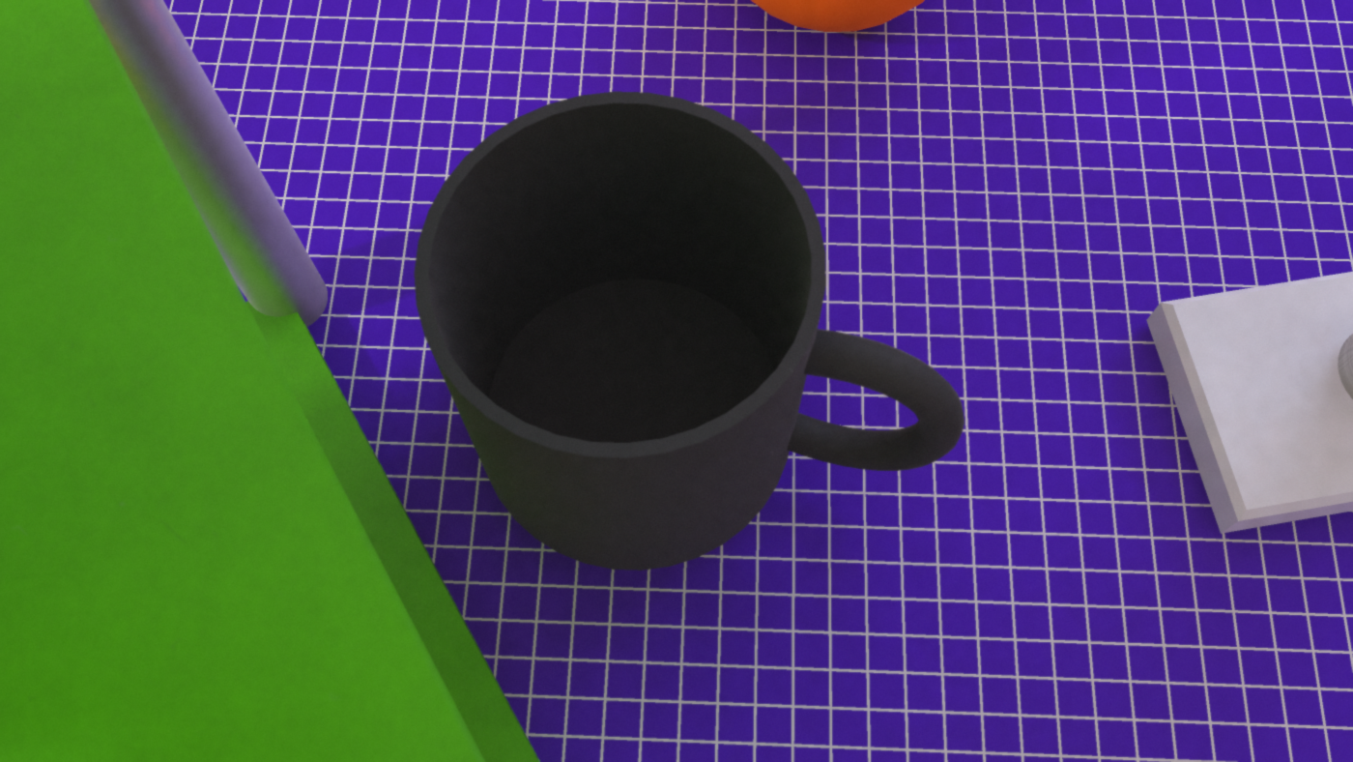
Q1. Tell me whether point <709, 547> is closer to the camera than point <1063, 106>. (Y/N)
A1. Y

Q2. From where this photo was taken, how far away is point <861, 674>? Give it in metres. Number only.
A2. 0.312

Q3. From the viewpoint of this shot, is the mug at <647, 329> under 0.7 m away? (Y/N)
A3. Y

